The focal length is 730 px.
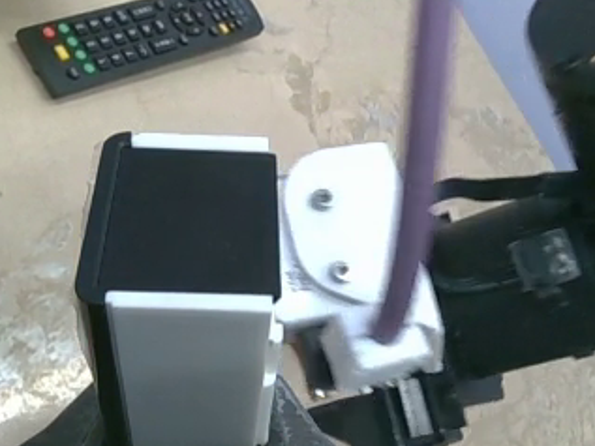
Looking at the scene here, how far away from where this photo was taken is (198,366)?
0.087 meters

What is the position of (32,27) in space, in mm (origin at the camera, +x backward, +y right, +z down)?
(-430, -158, -117)

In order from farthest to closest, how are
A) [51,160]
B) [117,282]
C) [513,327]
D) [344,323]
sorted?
1. [51,160]
2. [513,327]
3. [344,323]
4. [117,282]

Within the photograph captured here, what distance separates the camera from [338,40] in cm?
63.7

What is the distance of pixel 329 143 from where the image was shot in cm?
56.9

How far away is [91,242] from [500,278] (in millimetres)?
185

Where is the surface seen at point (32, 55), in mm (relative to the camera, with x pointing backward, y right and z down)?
(-423, -156, -99)

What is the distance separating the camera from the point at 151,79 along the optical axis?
0.487 m

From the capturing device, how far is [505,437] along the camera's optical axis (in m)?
0.542

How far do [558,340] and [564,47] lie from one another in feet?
0.323

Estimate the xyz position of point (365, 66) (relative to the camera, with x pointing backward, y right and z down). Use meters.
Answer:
(-0.643, 0.057, -0.134)

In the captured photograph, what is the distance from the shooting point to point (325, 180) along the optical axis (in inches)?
7.70

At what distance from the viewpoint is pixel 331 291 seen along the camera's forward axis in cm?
18.4

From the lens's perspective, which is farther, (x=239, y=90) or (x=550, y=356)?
(x=239, y=90)

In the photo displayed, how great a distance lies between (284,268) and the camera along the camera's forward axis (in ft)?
0.613

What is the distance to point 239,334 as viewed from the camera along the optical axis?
0.082 m

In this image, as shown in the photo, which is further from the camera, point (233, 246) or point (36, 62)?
point (36, 62)

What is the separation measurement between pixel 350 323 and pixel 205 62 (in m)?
0.379

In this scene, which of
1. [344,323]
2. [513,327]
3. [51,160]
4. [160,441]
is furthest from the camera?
[51,160]

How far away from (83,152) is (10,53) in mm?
74

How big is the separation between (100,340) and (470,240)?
0.622ft

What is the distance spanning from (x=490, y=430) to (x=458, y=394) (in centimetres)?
30.4

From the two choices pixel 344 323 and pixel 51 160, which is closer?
pixel 344 323
